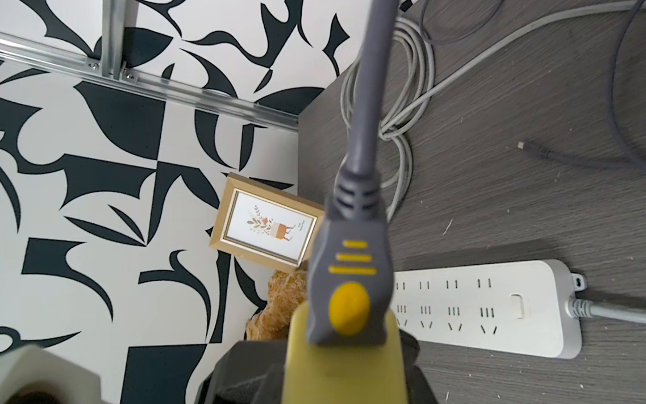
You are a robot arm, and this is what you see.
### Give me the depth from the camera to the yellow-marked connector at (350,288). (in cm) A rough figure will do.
~7 centimeters

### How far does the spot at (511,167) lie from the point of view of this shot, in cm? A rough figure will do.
~38 centimeters

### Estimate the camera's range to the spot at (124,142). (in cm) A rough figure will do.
~78 centimeters

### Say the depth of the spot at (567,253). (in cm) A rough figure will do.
~33 centimeters

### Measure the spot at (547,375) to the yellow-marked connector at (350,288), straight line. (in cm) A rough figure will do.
~35 centimeters

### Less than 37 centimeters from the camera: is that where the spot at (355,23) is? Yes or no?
no

